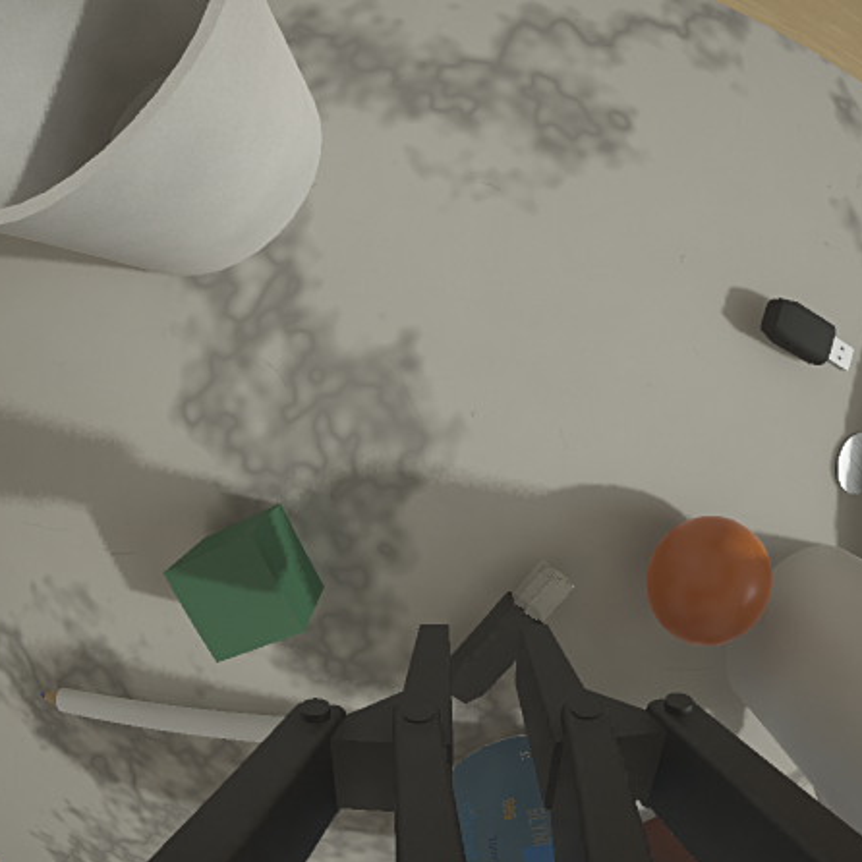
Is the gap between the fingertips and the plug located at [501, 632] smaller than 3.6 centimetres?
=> No
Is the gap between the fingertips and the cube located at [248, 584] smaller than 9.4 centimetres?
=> Yes
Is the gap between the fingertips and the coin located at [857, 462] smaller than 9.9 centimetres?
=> No
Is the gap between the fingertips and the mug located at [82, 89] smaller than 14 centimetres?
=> No
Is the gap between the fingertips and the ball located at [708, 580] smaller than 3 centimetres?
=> No
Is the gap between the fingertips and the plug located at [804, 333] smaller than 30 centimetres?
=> Yes
